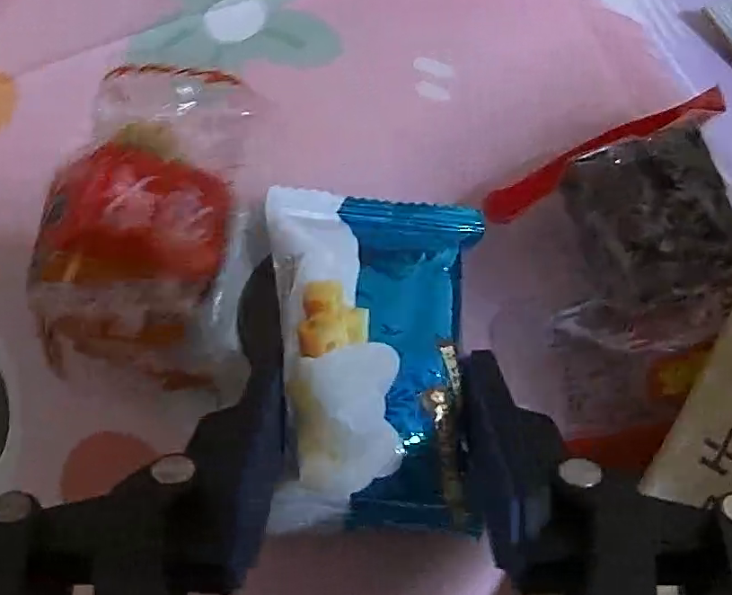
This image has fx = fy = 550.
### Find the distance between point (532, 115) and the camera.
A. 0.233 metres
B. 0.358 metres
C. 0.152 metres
C. 0.152 metres

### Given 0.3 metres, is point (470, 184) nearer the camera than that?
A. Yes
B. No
A. Yes

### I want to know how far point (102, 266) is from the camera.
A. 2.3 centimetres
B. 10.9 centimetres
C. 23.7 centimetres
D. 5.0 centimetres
B. 10.9 centimetres

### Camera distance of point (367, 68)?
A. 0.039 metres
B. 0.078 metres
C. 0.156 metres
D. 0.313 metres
C. 0.156 metres

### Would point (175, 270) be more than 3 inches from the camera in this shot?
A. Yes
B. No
A. Yes

